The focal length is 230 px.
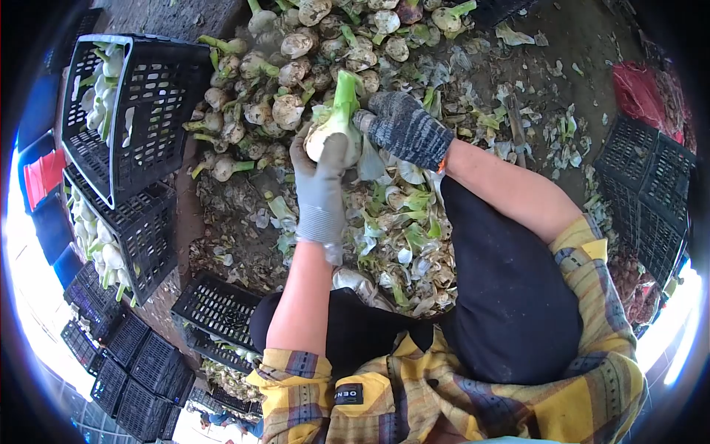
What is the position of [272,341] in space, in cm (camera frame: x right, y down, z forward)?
(-10.7, 15.4, 24.6)

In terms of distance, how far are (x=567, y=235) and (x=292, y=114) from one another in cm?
43.5

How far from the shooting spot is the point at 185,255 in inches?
24.28

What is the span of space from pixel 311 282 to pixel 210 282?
683 mm

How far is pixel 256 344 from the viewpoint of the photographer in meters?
0.294

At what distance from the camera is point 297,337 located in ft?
0.793

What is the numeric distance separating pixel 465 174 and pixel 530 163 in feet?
1.454

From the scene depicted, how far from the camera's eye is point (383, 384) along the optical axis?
0.196 metres

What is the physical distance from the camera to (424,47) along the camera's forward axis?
1.210 feet

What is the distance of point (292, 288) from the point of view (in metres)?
0.252

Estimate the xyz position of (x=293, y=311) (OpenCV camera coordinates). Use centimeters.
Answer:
(-7.5, 10.8, 24.7)

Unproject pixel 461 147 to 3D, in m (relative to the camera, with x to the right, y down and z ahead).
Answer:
(0.108, -0.075, 0.209)

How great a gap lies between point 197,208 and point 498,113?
851mm

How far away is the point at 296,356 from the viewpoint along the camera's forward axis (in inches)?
8.98

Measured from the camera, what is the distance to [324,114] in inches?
10.05

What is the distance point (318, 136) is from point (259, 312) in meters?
0.274

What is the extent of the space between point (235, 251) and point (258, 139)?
0.406 meters

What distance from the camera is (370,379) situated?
0.675 ft
